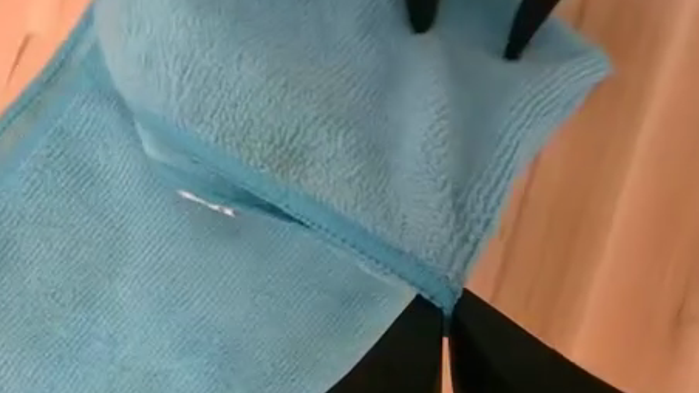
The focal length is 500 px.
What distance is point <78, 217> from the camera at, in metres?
0.18 metres.
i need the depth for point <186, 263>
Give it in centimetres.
18 centimetres.
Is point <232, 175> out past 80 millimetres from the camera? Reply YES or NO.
YES.
